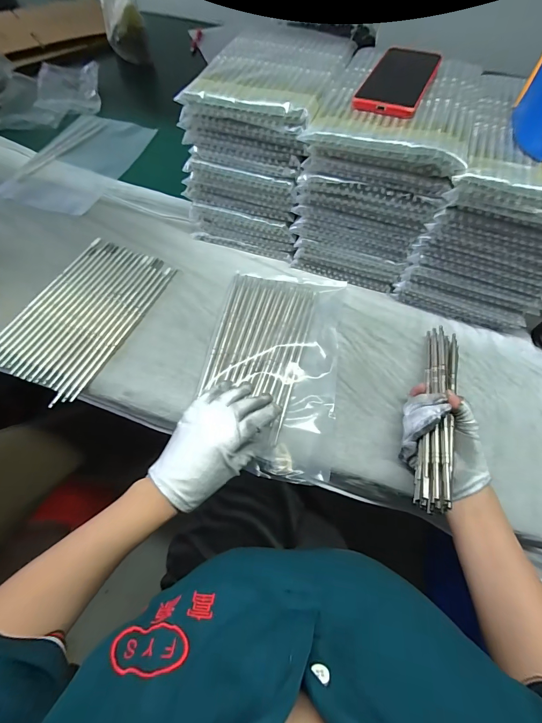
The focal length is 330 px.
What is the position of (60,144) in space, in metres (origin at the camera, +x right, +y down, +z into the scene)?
(-0.468, -0.483, 0.745)

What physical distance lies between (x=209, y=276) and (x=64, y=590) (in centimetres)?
44.2

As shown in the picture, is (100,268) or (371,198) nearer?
(371,198)

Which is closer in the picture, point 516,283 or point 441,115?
point 441,115

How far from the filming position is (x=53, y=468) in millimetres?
632

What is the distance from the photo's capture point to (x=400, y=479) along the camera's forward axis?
394mm

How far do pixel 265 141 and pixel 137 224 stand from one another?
11.80 inches

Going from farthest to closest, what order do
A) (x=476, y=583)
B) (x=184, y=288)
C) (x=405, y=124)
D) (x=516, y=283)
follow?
(x=184, y=288), (x=516, y=283), (x=405, y=124), (x=476, y=583)

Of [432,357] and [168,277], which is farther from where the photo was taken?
[168,277]

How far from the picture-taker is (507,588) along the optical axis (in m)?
0.312

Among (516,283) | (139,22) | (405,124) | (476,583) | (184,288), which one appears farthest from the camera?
(139,22)

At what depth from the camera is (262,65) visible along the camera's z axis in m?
0.468

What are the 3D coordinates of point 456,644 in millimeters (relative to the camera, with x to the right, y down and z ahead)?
(122, 186, 220)

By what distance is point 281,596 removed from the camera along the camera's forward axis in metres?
0.233

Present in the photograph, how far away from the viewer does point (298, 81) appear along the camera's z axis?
0.446m

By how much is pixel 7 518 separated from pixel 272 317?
566 mm

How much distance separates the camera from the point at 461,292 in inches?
19.26

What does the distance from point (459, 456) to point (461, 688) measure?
222 millimetres

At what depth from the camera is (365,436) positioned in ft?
1.400

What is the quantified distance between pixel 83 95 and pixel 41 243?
0.540m

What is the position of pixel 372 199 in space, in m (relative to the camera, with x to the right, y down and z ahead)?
(0.132, -0.211, 0.435)

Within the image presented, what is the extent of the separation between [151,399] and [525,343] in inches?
21.67

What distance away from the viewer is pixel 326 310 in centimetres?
51.6
